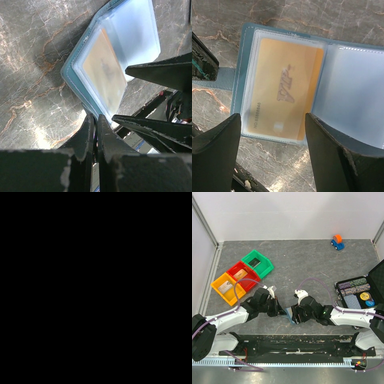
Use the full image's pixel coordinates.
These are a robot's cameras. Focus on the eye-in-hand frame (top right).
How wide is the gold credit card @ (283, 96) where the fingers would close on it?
About 2.1 inches.
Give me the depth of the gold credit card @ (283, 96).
About 6.1 inches.
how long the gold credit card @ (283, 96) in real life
About 3.4 inches.
